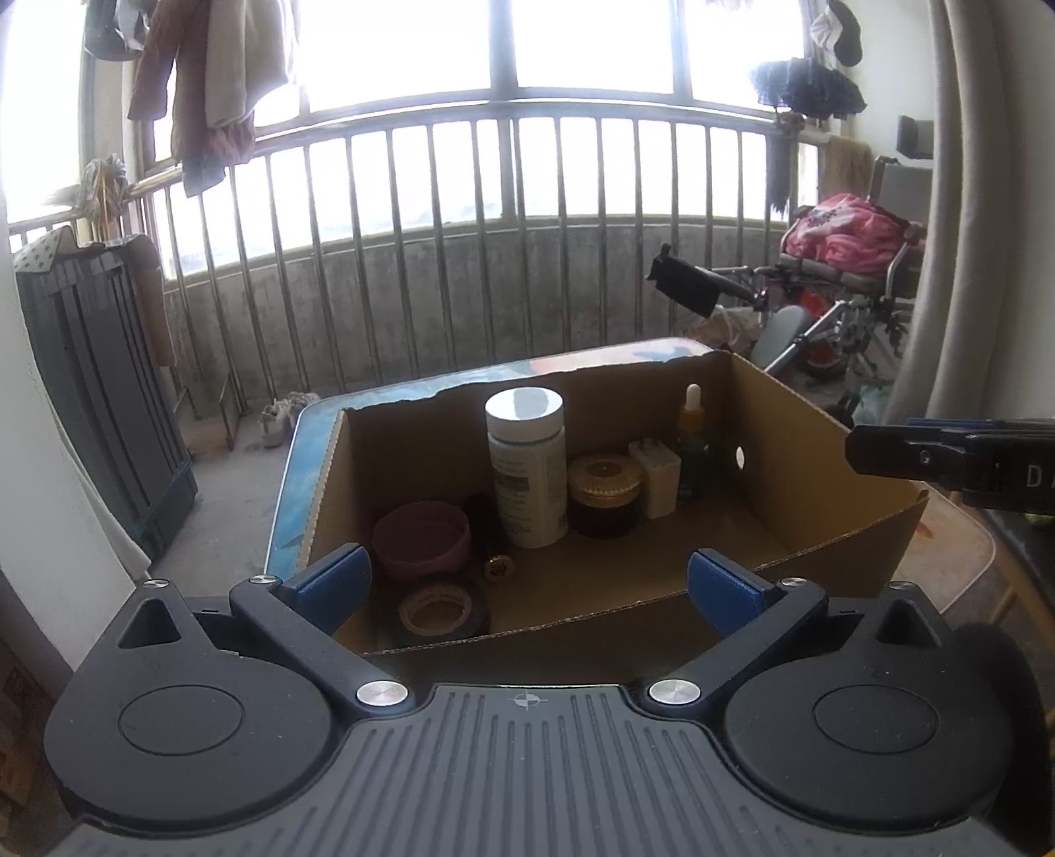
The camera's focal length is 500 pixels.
Which way should the camera turn, right or left, for the dropper bottle near (693,442) to still be visible after whatever is at the centre of the current view has left the frame?

right

If the camera image is displayed rotated a half-turn, which side, left or right, would the white pill bottle near (528,469) be on relative to the dropper bottle near (693,442)?

right

If this photo were printed as a transparency, would the open cardboard box near (825,502) appear on the right or left when viewed face-down?

left

